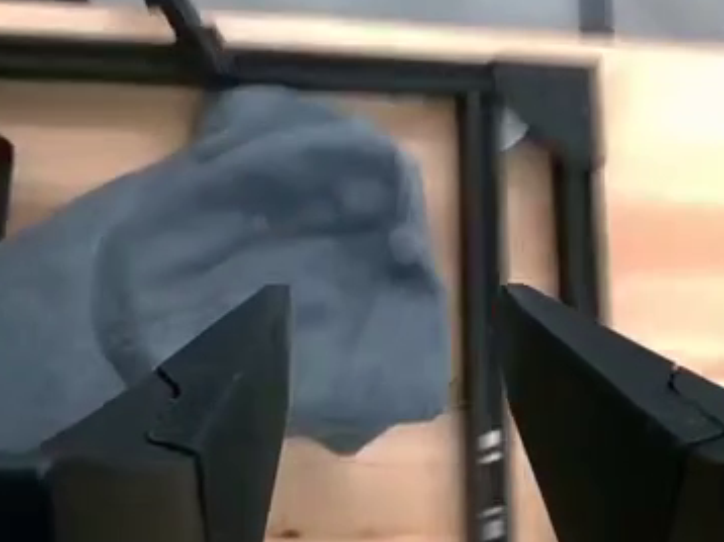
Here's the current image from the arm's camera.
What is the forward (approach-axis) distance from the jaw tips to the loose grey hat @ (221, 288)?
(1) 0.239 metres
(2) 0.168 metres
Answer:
2
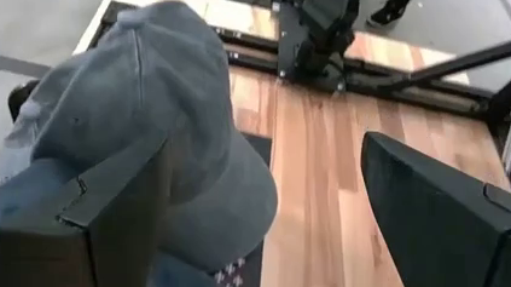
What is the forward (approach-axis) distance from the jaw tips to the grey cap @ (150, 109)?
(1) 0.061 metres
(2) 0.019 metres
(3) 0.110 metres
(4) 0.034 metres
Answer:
3
